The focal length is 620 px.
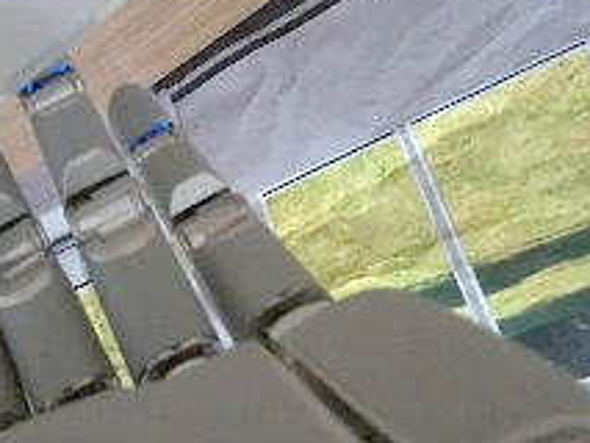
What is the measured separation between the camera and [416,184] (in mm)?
521

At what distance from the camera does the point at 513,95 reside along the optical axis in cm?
51.0

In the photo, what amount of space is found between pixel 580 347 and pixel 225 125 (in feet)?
0.947

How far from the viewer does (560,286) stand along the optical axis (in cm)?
49.0

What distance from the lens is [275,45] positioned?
55.4cm

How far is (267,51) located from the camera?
0.555m

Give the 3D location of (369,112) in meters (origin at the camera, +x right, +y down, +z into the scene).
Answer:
(0.049, -0.077, 0.533)

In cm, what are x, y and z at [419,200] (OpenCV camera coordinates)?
(8.2, -1.3, 52.0)

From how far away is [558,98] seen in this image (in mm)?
503

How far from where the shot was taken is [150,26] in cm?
46.5

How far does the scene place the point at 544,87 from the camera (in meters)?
0.505

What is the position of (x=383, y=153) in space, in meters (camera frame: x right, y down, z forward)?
(0.058, -0.047, 0.528)

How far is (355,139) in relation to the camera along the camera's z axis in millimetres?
533
